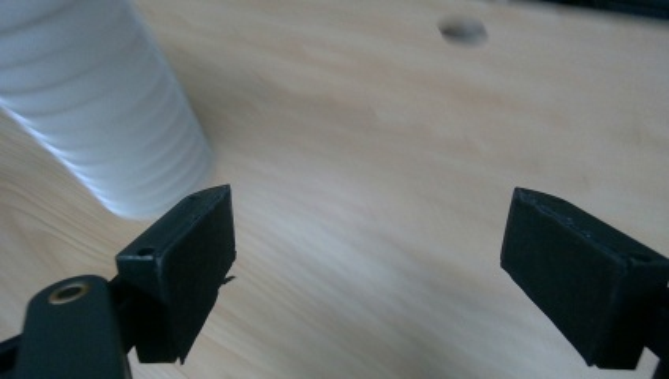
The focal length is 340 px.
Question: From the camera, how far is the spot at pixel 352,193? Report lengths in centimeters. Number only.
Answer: 24.8

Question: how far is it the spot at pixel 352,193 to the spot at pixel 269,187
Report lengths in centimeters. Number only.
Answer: 6.3

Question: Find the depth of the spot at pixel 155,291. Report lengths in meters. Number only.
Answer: 0.061

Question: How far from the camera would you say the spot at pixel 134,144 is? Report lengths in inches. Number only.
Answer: 8.1

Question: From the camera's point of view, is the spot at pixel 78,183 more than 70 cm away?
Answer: no

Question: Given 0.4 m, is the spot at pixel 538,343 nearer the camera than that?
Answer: yes

